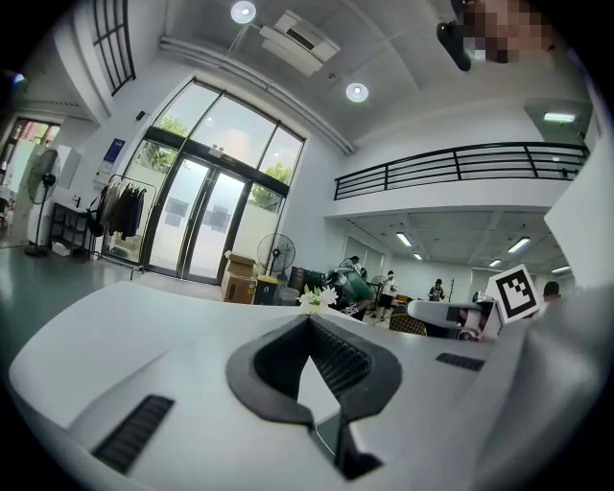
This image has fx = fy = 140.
Which one's nearer, the standing fan at (x=275, y=251) or the spot at pixel (x=356, y=125)?
The standing fan at (x=275, y=251).
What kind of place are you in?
I'm in a large indoor room with white walls, a high ceiling and a railed upper level.
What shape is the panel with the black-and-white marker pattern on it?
Roughly square.
What's the length of the vector from the standing fan at (x=275, y=251) to the spot at pixel (x=355, y=189)? I need it in m.
About 2.55 m.
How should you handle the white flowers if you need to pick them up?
Grip them gently below the blooms so that the petals aren't crushed.
